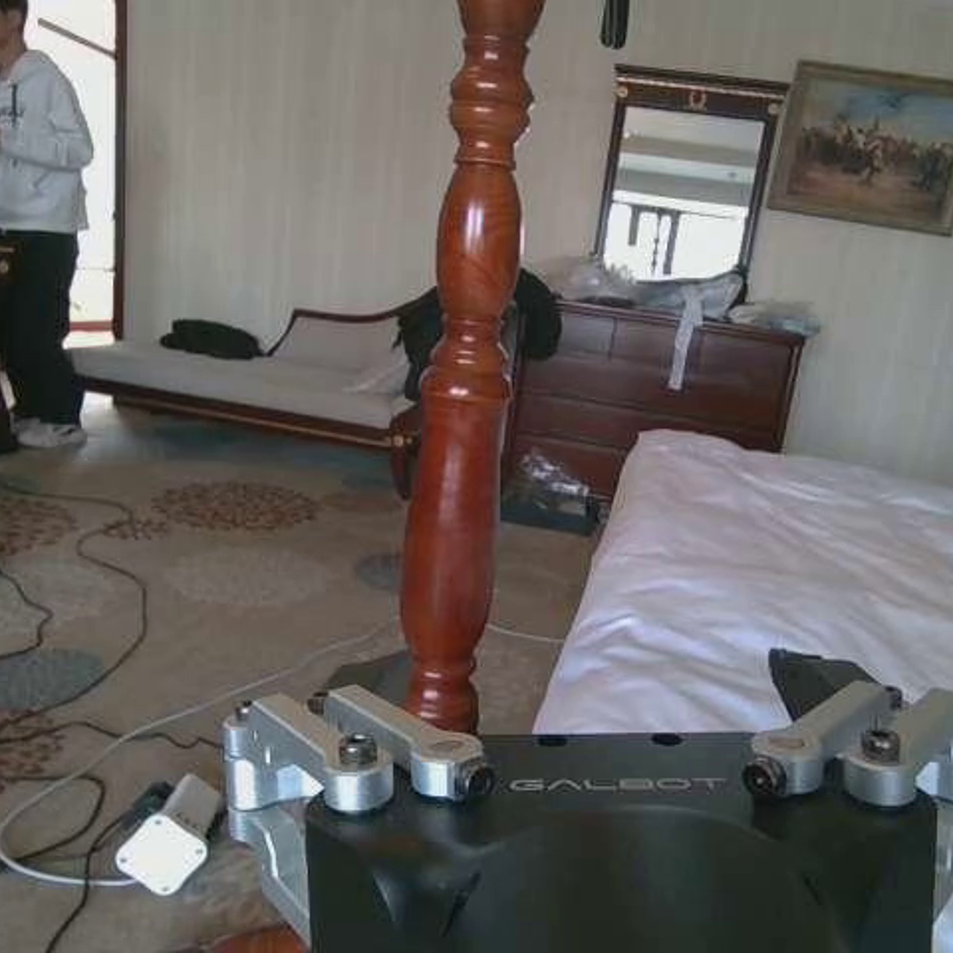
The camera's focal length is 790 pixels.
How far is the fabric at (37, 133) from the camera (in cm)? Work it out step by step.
True span ≈ 63.4 cm
Endpoints: (35, 50), (40, 229)
Span in pixels = √((40 − 35)² + (229 − 50)²) = 179 px
Distance = focal length × true span ÷ span in pixels = 790 × 63.4 ÷ 179 = 279.8 cm
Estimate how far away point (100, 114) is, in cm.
407.8
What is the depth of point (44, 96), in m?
2.90
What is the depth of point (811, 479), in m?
1.61
